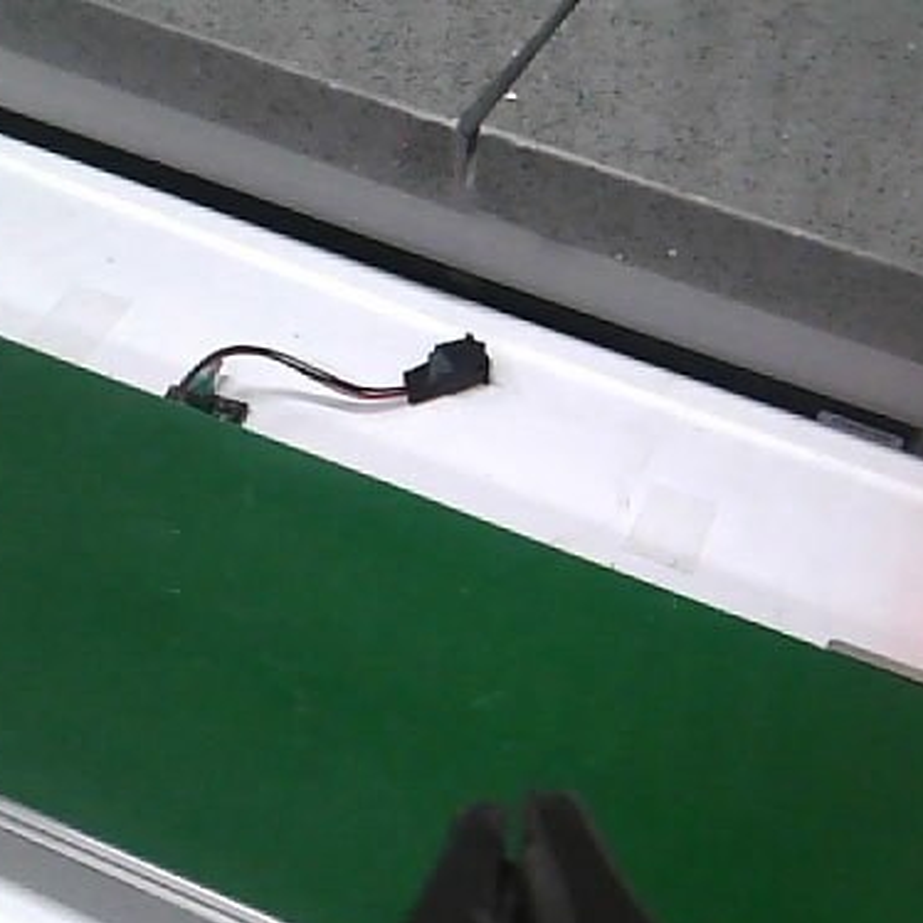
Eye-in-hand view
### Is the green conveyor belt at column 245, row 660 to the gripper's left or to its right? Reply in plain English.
Compared with the jaws, the green conveyor belt at column 245, row 660 is off to the left.

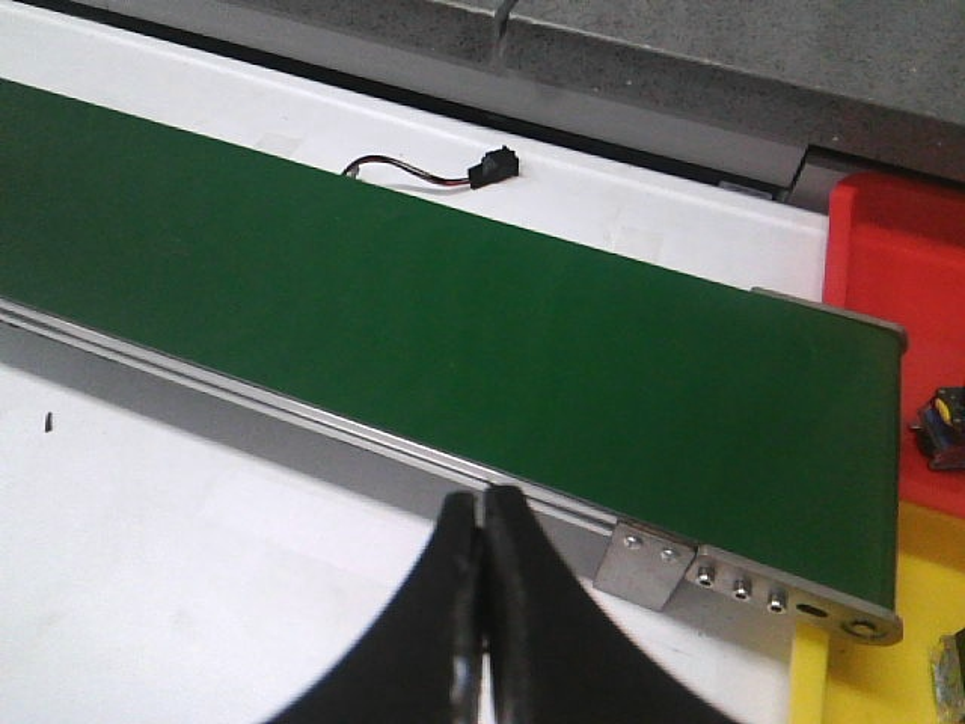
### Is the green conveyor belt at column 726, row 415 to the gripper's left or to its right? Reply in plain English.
Compared with the jaws, the green conveyor belt at column 726, row 415 is off to the right.

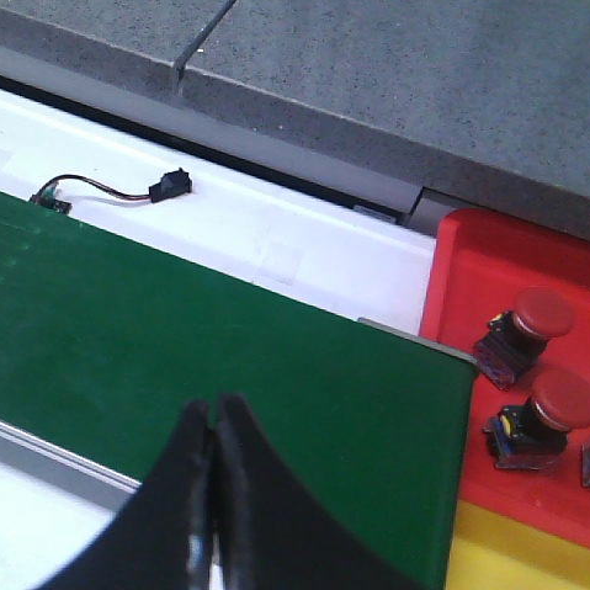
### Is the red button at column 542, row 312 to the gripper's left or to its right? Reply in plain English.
Compared with the jaws, the red button at column 542, row 312 is off to the right.

